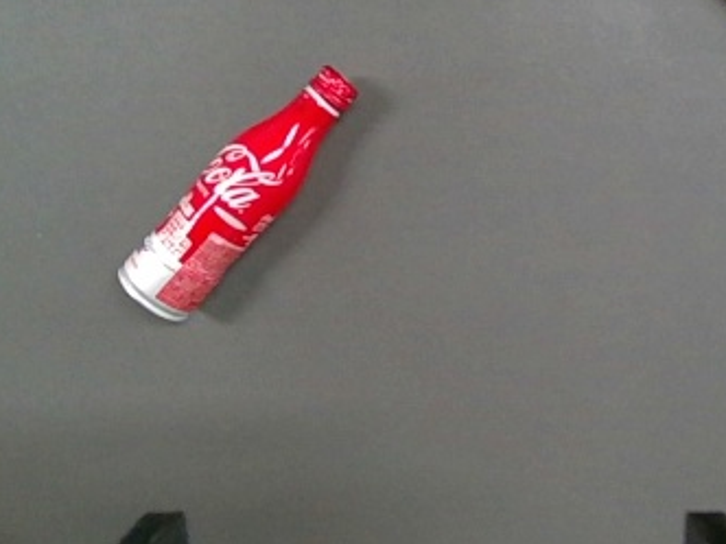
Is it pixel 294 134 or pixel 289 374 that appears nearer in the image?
pixel 294 134

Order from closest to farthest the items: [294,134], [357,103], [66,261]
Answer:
1. [294,134]
2. [357,103]
3. [66,261]

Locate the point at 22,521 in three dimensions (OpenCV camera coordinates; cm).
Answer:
(-23.2, 17.2, 62.5)

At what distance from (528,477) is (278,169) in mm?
267

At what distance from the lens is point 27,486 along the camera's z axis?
62.1 cm

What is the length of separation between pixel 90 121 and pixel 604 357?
1.240ft

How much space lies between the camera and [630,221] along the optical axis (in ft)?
1.787

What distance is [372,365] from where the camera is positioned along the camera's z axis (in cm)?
57.9

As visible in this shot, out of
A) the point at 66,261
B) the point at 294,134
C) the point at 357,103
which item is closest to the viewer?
the point at 294,134

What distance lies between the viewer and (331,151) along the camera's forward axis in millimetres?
565

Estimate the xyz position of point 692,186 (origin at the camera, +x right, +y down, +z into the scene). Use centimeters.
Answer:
(21.9, -5.7, 53.6)

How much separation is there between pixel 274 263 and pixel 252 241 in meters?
0.035

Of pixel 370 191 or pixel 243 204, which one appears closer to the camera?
pixel 243 204

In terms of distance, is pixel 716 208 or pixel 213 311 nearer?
pixel 716 208

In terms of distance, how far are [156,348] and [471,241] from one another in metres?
0.225

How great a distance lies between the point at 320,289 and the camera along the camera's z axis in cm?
57.7

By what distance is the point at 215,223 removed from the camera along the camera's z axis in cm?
53.0

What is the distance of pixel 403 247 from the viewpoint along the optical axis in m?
0.567

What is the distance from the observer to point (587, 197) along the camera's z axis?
54.6 cm

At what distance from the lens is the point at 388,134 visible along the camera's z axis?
1.834 feet

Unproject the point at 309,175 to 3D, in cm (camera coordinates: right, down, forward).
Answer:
(-3.4, -6.4, 56.9)

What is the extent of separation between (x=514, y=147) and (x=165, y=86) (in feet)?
0.770

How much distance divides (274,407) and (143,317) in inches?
4.22
